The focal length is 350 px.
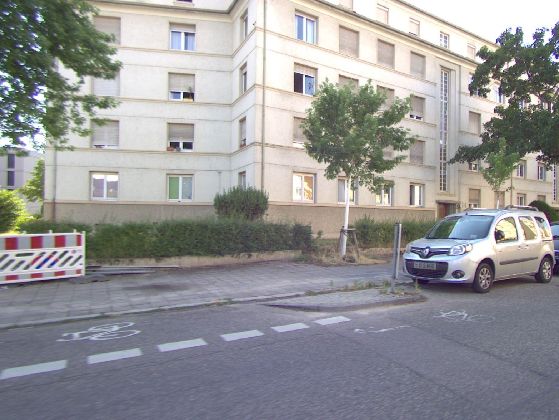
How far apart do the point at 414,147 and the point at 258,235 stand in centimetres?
1810

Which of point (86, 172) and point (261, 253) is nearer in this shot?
point (261, 253)

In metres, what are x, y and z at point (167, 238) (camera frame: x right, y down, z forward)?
(-3.11, 0.76, 9.96)

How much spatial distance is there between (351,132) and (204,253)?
5.46 meters

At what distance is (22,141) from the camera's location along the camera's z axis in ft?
29.2

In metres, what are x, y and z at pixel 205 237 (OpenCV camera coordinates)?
(-2.17, 0.78, 10.41)

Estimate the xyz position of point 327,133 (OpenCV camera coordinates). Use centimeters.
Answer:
(162, -249, 1188)

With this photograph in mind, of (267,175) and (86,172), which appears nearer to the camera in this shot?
(267,175)

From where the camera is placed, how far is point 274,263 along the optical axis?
1032 cm

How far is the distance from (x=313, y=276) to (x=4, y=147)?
836cm

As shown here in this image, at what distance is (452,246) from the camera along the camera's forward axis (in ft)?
23.9

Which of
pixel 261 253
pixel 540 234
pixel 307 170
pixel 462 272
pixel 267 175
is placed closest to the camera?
pixel 462 272

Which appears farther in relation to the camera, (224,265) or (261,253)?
(261,253)

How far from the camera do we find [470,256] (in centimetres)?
695

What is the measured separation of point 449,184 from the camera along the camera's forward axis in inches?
1063

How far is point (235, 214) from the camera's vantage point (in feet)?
36.5

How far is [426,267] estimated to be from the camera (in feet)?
24.3

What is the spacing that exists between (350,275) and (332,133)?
206 inches

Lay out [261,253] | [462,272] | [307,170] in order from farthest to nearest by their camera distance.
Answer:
[307,170], [261,253], [462,272]

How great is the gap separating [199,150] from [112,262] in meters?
13.7

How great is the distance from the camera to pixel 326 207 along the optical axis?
69.4 feet

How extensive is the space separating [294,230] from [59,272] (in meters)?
6.74

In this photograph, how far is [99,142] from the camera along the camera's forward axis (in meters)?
22.0
